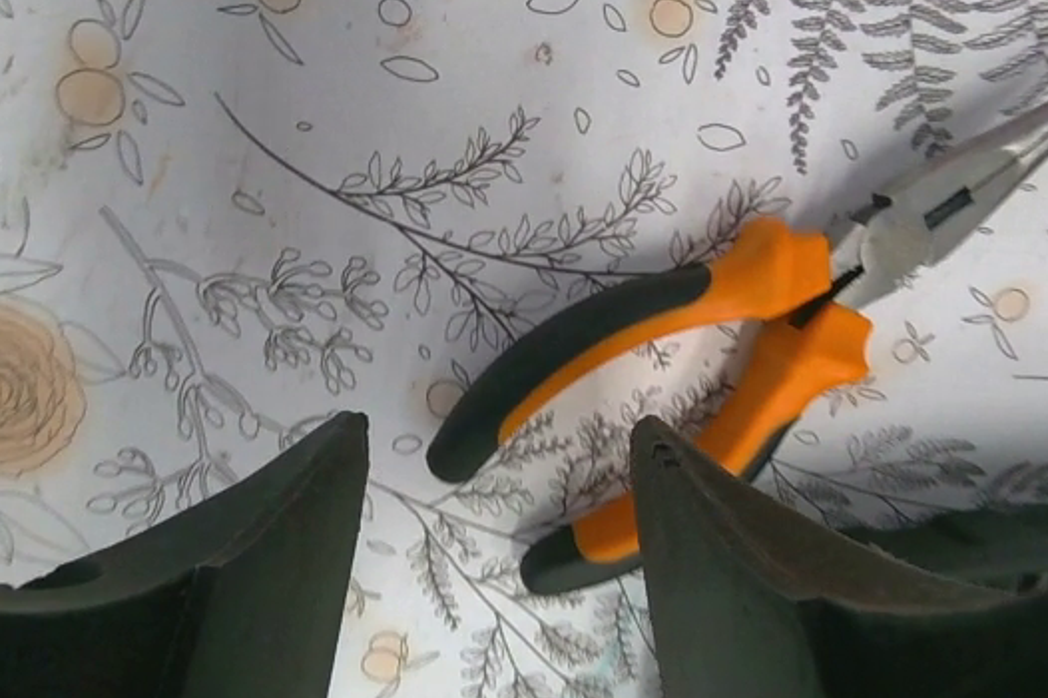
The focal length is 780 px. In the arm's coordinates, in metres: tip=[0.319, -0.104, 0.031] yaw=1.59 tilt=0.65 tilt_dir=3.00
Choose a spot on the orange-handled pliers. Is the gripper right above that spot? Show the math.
Orange-handled pliers: pixel (803, 284)
Going straight down, the gripper lands at: (490, 414)
Gap right in the picture ≈ 0.063 m
Gap up in the picture ≈ 0.026 m
Picture right, in the arm's axes = (cos(yaw), sin(yaw)) = (cos(1.59), sin(1.59)) = (-0.019, 1.000)
Picture up, in the arm's axes = (-sin(yaw), cos(yaw)) = (-1.000, -0.019)
Move = gap right × picture right + gap up × picture up = 0.063 × (-0.019, 1.000) + 0.026 × (-1.000, -0.019) = (-0.027, 0.063) m
New position = tip + move = (0.319, -0.104) + (-0.027, 0.063) = (0.292, -0.041) m
Length of the move = √((-0.027)² + 0.063²) = 0.069 m
Lined up (within 0.02 m)? 0.069 ≥ 0.02, so no
